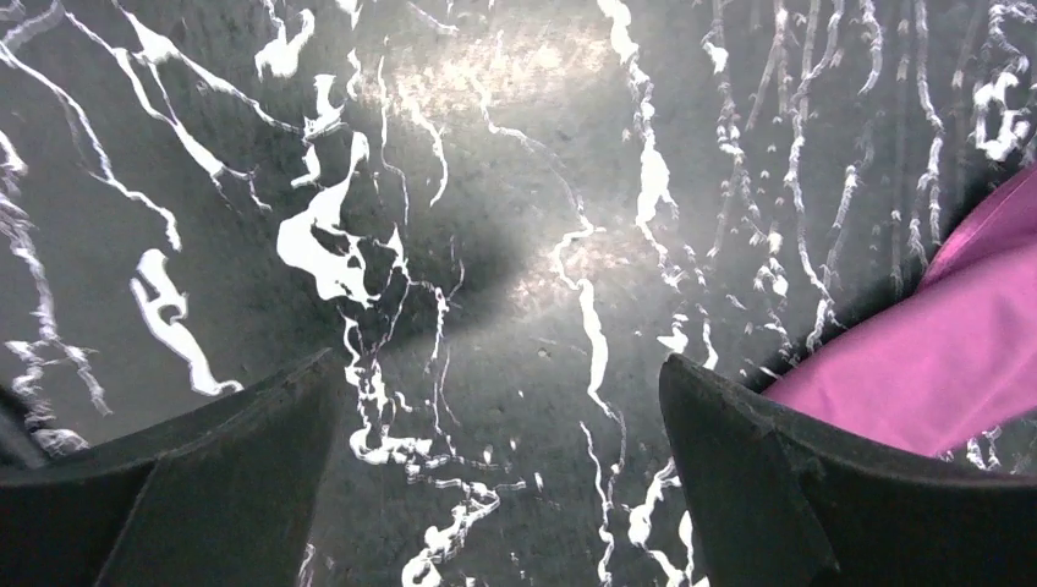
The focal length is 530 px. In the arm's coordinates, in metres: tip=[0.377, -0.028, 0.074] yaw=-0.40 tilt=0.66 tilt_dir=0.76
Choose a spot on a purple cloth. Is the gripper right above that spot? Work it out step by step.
Purple cloth: pixel (923, 378)
Where the gripper would land: (459, 307)
Gap right in the image ≈ 0.220 m
Gap up in the image ≈ -0.047 m
Image right, in the arm's axes = (cos(yaw), sin(yaw)) = (cos(-0.40), sin(-0.40)) = (0.921, -0.389)
Image up, in the arm's axes = (-sin(yaw), cos(yaw)) = (0.389, 0.921)
Move = gap right * image right + gap up * image up = 0.220 * (0.921, -0.389) + (-0.047) * (0.389, 0.921) = (0.184, -0.129) m
New position = tip + move = (0.377, -0.028) + (0.184, -0.129) = (0.561, -0.157) m
Length of the move = sqrt(0.184^2 + (-0.129)^2) = 0.225 m
Lined up (within 0.02 m)? 0.225 >= 0.02, so no
